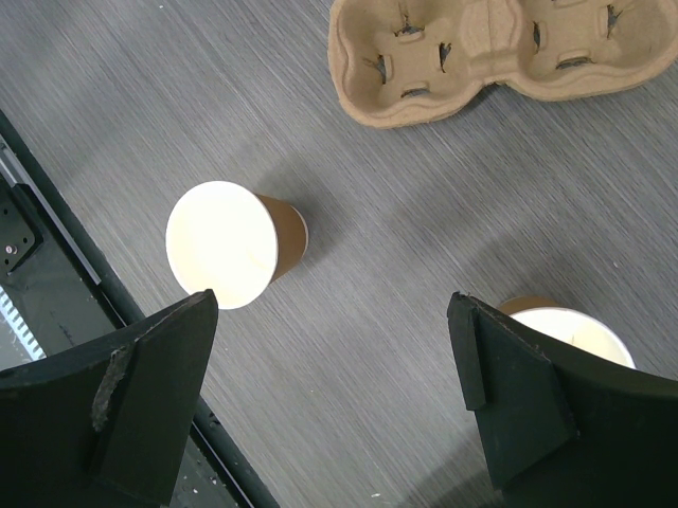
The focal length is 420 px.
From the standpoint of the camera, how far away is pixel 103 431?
0.263ft

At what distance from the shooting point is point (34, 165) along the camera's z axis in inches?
17.75

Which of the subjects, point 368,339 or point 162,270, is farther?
point 162,270

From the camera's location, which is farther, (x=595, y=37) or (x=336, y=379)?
(x=336, y=379)

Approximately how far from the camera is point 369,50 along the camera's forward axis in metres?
0.306

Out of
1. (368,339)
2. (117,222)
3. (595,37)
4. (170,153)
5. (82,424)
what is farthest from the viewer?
(117,222)

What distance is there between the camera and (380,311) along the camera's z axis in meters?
0.353

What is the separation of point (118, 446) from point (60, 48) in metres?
0.476

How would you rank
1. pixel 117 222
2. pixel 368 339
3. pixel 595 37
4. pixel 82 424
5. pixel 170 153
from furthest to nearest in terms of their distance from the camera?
1. pixel 117 222
2. pixel 170 153
3. pixel 368 339
4. pixel 595 37
5. pixel 82 424

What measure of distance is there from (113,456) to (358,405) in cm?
30.7

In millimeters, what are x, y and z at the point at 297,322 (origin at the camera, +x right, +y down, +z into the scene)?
(-39, 62, 377)

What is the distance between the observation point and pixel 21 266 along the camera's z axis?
1.528 feet

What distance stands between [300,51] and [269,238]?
17.5 cm

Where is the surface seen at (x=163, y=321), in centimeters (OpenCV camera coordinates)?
(-4.7, 1.8, 10.9)

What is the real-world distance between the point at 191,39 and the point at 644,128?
0.372 meters

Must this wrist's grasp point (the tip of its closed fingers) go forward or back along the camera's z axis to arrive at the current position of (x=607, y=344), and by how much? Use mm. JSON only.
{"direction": "forward", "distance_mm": 73}

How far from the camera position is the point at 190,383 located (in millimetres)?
125

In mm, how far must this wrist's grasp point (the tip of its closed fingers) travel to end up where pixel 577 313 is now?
154

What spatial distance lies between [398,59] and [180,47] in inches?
8.05

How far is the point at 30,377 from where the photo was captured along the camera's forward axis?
0.227 ft

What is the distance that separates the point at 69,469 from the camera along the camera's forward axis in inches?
2.82

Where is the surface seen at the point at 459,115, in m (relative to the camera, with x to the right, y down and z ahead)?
(0.091, -0.105, 0.315)

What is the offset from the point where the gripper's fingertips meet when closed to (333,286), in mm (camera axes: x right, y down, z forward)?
(-4, 10, 213)

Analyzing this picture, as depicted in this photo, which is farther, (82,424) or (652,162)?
(652,162)

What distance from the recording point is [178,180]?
39.5 centimetres

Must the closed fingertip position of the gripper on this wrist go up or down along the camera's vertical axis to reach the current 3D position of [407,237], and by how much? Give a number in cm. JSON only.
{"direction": "up", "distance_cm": 3.1}

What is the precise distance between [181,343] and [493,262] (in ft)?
0.858
